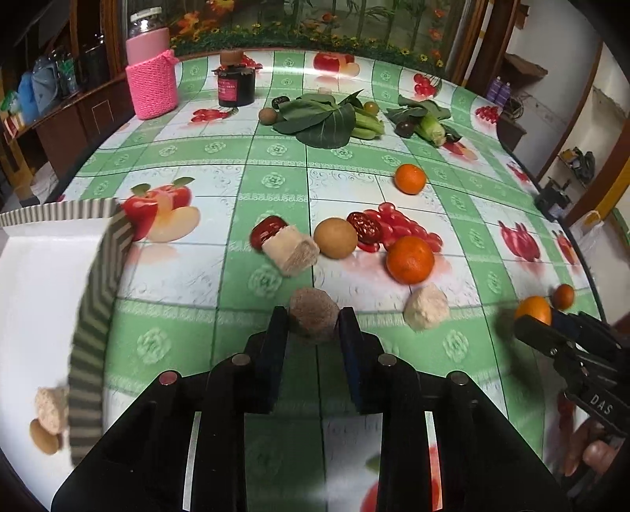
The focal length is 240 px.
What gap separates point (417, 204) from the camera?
0.211 m

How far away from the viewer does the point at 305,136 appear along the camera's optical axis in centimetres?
24.3

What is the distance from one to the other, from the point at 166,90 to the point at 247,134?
7.00 inches

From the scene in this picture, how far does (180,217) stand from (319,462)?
18.8 cm

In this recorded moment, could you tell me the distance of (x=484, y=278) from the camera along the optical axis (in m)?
0.174

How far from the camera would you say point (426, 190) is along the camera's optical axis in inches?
8.97

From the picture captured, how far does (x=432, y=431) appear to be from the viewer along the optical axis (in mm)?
102

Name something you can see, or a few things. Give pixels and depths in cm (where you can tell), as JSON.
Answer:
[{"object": "striped-rim white tray", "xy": [93, 315]}, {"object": "worktop", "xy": [276, 166], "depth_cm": 21.5}, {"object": "brownish cut chunk", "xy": [314, 320], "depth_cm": 11.1}]

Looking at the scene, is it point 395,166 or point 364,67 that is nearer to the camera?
point 395,166

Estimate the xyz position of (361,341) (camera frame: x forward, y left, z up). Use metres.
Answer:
(0.090, -0.019, -0.033)

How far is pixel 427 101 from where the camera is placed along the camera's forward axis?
322mm

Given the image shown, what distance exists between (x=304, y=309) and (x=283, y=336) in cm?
2.0

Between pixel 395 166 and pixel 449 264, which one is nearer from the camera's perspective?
pixel 449 264

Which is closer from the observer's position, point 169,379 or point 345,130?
point 169,379

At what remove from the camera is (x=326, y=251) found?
0.153 m

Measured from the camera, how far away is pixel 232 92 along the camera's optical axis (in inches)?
10.78

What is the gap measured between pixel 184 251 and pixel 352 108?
0.729 ft

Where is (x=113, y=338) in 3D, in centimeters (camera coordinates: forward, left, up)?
(10.9, 12.5, -5.1)
